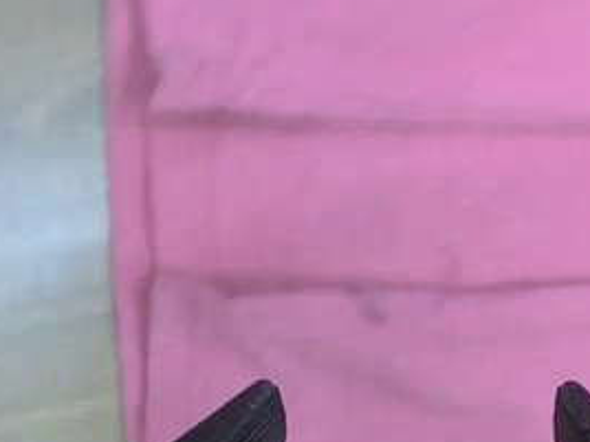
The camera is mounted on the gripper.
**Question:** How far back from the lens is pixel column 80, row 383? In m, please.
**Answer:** 0.296 meters

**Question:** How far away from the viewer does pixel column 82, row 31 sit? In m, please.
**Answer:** 0.300 meters

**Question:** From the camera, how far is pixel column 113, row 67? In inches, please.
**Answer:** 11.8 inches

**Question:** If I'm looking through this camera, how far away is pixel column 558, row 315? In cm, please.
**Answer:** 31.0 centimeters

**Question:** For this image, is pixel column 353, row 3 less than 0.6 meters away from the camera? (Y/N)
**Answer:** Y

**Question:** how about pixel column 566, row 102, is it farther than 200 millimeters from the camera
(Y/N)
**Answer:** Y

